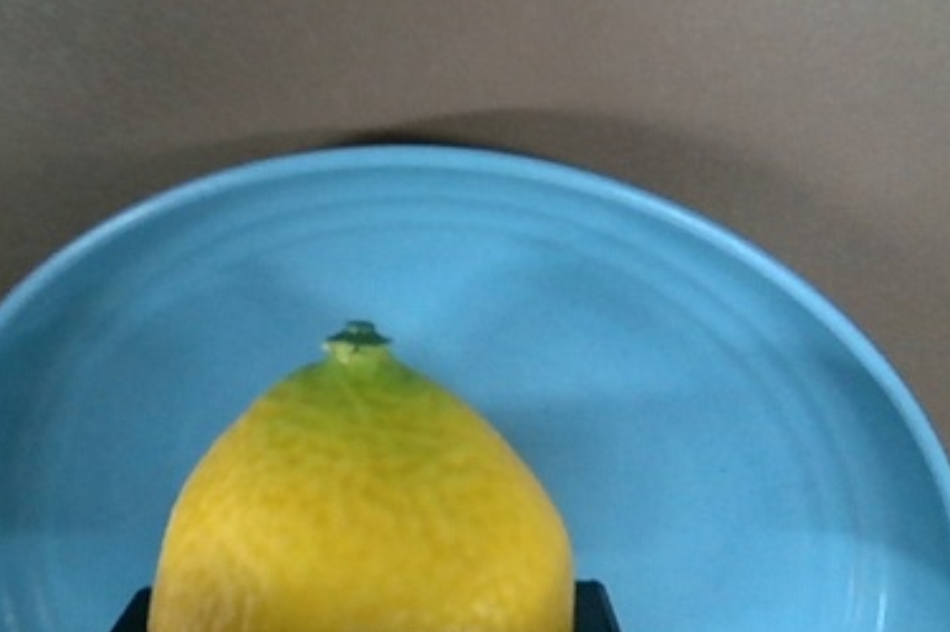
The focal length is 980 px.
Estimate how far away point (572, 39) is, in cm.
16.4
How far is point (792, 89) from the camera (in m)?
0.16
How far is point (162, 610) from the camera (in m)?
0.12
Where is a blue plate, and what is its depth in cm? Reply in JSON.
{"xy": [746, 474], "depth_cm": 18.1}
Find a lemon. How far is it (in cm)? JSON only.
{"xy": [365, 577], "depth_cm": 11.1}
